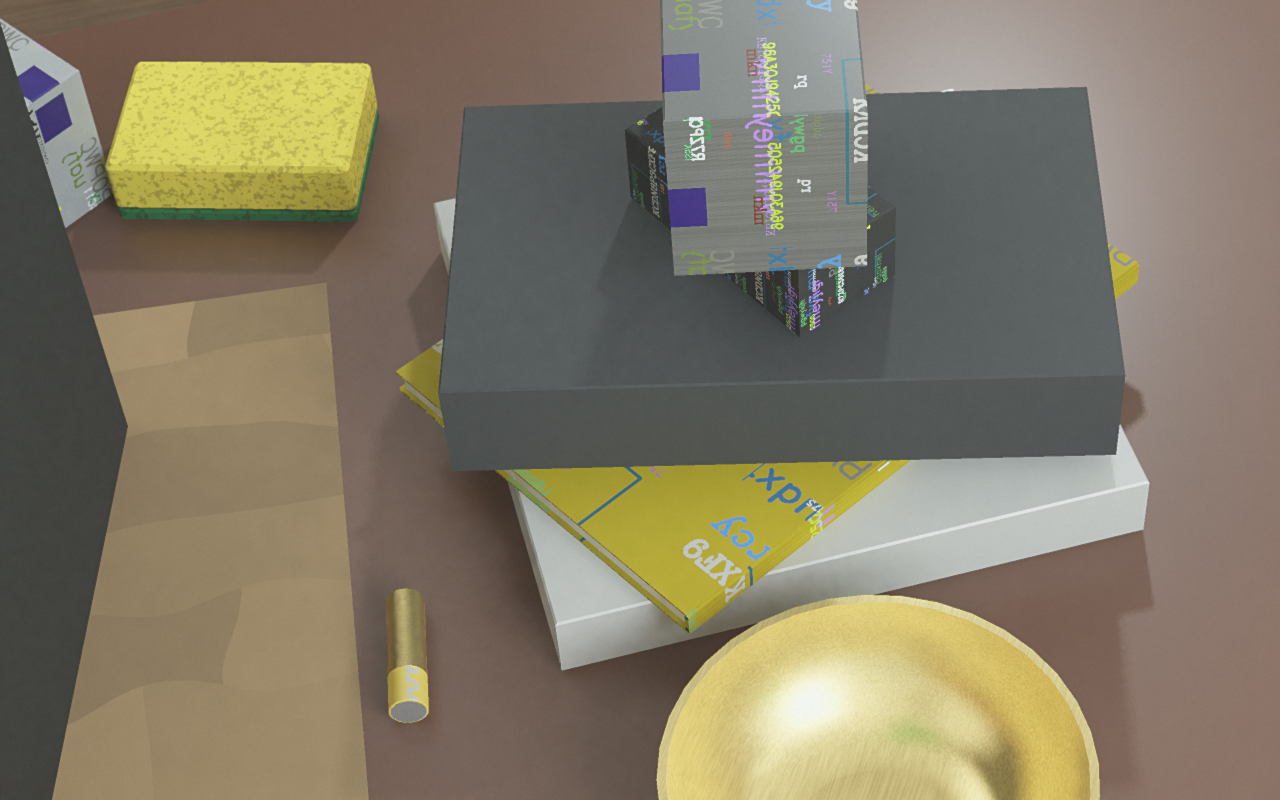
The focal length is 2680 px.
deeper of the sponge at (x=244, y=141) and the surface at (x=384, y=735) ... the sponge at (x=244, y=141)
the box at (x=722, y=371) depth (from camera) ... 94.6 centimetres
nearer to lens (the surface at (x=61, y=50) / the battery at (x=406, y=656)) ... the battery at (x=406, y=656)
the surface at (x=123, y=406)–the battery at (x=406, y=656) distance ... 18.4 centimetres
